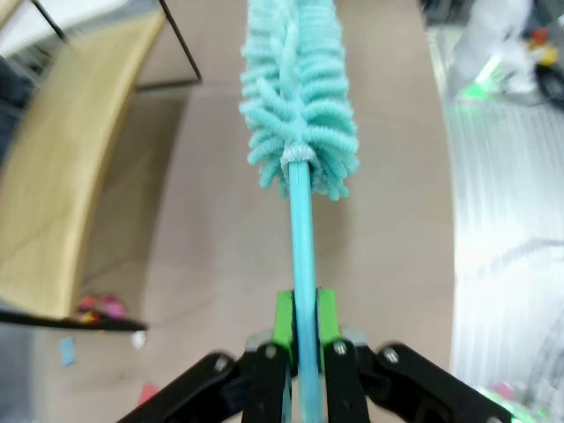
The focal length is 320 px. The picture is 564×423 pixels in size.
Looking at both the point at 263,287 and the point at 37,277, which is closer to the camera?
the point at 37,277

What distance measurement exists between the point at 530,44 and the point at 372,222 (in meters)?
0.679

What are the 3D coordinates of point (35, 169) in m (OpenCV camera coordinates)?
(-0.297, -0.057, 0.296)

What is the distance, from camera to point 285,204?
41.5 centimetres

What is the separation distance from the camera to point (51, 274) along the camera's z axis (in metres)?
0.251

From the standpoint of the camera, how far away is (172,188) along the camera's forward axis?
0.445 m

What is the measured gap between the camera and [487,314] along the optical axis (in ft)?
1.495

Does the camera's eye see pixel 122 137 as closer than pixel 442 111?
No

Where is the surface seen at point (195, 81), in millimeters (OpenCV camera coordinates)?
(-155, -234, 505)

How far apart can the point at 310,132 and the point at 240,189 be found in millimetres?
291

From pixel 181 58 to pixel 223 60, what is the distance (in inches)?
3.51

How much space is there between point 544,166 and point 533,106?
0.165 metres

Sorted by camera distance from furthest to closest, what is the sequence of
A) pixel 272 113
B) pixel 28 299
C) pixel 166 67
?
pixel 166 67
pixel 28 299
pixel 272 113

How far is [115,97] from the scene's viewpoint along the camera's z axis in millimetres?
306

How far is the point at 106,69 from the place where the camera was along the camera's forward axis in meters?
0.327

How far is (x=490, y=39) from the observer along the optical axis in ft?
1.575

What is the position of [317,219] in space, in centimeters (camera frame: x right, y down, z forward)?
(4.2, 0.3, 40.3)

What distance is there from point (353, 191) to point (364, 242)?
0.227 feet

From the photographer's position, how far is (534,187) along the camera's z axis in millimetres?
512

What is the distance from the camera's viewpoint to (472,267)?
487mm

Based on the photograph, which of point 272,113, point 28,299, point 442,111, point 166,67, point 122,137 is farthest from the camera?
point 166,67

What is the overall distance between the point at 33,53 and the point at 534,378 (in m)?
1.905

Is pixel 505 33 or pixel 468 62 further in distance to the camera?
pixel 468 62
